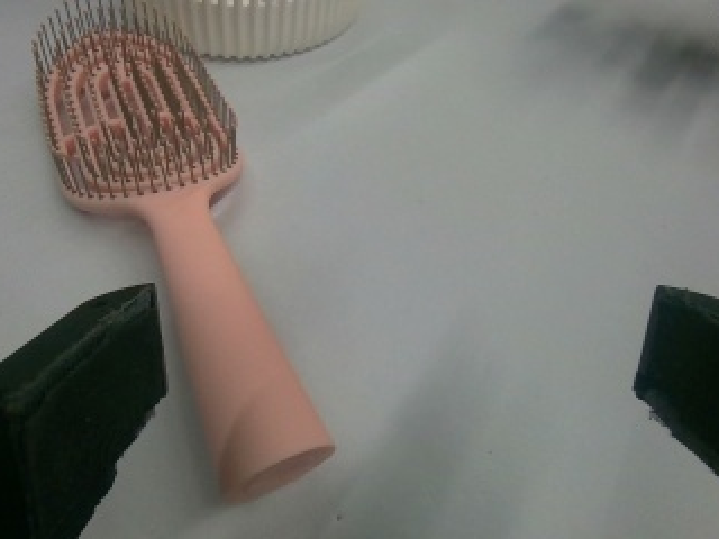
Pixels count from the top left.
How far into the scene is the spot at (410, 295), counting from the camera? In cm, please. about 18.3 centimeters
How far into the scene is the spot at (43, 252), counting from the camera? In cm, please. about 17.2 centimeters
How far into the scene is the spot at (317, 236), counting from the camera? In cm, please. about 19.5 centimeters
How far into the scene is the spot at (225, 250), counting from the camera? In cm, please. about 16.1 centimeters
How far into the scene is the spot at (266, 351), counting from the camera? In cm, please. about 13.3 centimeters
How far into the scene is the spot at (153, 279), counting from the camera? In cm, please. about 17.2 centimeters
